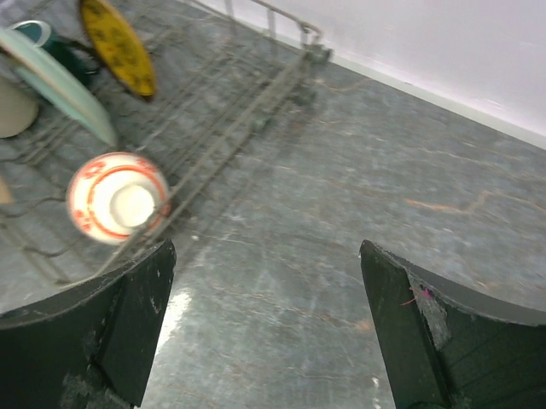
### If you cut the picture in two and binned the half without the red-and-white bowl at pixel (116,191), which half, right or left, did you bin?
right

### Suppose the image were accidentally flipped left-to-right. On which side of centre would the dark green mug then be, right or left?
right

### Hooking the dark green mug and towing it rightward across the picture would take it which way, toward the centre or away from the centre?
toward the centre

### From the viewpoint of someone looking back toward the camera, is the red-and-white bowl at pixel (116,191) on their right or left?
right

